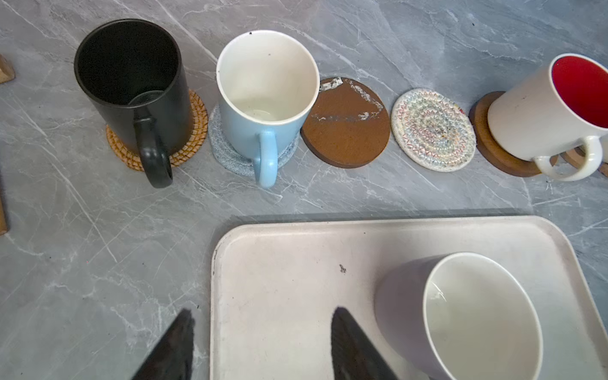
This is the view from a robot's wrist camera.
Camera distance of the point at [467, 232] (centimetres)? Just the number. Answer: 35
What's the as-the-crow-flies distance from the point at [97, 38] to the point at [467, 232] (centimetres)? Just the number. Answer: 40
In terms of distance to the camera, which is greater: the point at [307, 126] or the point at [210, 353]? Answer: point at [307, 126]
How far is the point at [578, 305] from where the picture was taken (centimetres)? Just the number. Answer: 35
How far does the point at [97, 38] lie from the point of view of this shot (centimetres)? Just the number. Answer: 21
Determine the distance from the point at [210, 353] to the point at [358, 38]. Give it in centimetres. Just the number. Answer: 39
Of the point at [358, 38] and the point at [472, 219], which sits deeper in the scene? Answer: point at [358, 38]
